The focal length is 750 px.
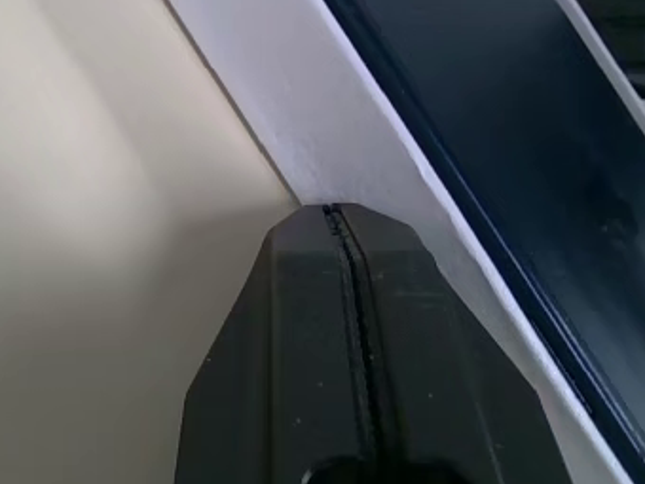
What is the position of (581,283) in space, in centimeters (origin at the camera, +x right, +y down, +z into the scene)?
(3.6, 0.6, 10.8)

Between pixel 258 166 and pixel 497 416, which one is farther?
pixel 258 166

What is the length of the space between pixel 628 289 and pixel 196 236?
6.6 centimetres

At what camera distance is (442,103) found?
101 millimetres

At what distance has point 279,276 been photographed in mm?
74

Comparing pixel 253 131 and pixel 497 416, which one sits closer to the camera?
pixel 497 416

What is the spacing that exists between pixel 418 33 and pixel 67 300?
59 mm

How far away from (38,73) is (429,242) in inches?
2.19

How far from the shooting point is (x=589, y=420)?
0.320 ft

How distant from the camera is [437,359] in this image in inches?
2.62

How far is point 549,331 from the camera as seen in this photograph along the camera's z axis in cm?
9.9

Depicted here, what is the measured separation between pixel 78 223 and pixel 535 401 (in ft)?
0.183

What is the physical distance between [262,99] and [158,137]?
16 mm

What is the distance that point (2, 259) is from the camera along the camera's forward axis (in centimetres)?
8.1

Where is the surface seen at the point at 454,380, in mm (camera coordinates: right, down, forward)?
(11, 11, 65)

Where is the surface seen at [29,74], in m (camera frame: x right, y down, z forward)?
(-0.039, -0.022, 0.094)

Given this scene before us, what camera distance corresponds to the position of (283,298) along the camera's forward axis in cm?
7.1

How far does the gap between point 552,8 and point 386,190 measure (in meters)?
0.080

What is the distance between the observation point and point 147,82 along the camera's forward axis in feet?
0.344

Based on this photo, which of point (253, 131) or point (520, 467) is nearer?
point (520, 467)

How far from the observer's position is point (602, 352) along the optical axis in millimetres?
103
